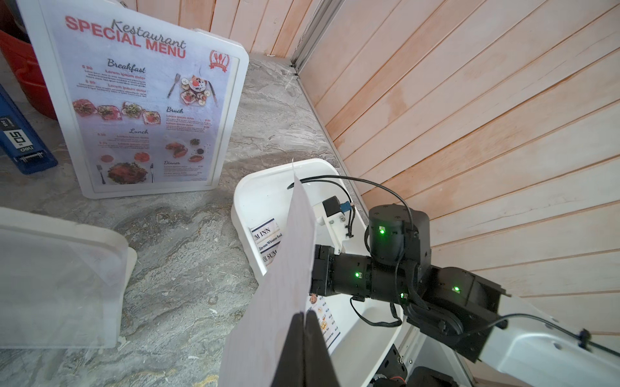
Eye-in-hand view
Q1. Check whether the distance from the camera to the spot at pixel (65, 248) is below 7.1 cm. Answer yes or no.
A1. no

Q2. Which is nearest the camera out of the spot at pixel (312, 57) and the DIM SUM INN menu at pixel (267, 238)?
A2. The DIM SUM INN menu at pixel (267, 238) is the nearer one.

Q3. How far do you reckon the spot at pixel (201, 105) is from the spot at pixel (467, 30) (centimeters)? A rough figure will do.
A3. It's about 51 cm.

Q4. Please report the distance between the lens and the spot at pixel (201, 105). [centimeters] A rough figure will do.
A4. Roughly 25 cm.

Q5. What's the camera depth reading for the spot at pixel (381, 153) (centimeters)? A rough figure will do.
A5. 59 cm from the camera.

